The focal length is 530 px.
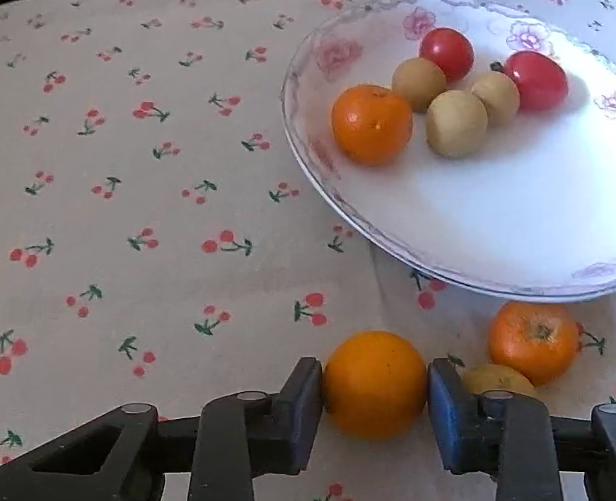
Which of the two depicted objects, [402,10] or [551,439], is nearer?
[551,439]

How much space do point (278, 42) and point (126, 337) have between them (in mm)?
185

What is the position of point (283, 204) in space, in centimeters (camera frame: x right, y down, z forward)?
(-1.0, -1.9, 22.0)

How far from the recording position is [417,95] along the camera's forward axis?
0.768 feet

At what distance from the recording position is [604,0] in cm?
32.8

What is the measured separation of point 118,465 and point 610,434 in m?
0.08

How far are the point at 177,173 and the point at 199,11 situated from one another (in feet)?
0.43

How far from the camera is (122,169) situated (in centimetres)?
22.5

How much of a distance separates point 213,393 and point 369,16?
0.19m

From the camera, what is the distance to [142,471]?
3.31 inches

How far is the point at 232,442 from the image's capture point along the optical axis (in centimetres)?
8.7

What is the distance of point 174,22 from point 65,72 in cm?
7.2

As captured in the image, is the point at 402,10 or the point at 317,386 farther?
the point at 402,10

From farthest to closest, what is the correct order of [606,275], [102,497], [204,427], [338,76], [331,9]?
[331,9] → [338,76] → [606,275] → [204,427] → [102,497]

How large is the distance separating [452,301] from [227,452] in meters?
0.14

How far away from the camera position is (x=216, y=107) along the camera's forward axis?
251 mm

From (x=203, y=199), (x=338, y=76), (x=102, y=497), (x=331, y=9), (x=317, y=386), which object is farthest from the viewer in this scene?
(x=331, y=9)

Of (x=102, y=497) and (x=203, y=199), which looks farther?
(x=203, y=199)

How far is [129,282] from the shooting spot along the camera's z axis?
0.19 meters

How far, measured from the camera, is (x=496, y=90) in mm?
225

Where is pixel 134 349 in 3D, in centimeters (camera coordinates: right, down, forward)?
(-6.2, 3.5, 18.0)

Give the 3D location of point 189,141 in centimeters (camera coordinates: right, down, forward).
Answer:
(-5.5, -4.9, 23.7)

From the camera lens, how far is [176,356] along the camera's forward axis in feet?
0.59
